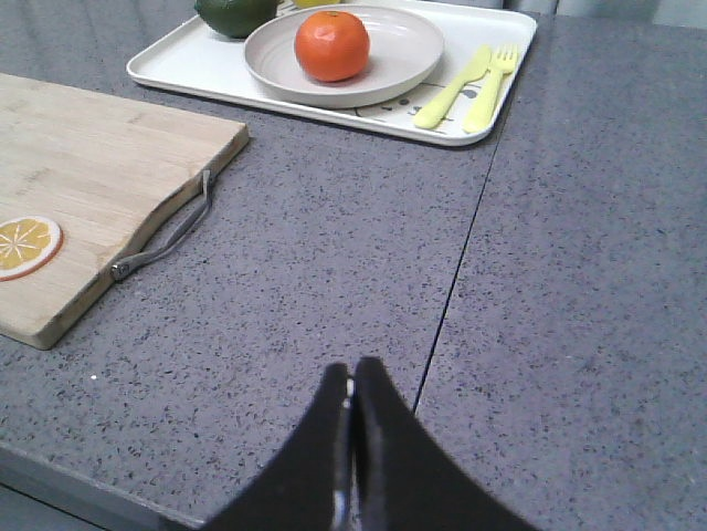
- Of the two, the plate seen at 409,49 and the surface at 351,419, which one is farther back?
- It's the plate seen at 409,49.
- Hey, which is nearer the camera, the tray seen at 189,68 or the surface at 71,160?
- The nearer one is the surface at 71,160.
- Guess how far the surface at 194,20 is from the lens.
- Somewhere near 0.641m.
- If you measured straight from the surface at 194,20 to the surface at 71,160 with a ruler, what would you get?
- I get 0.286m.
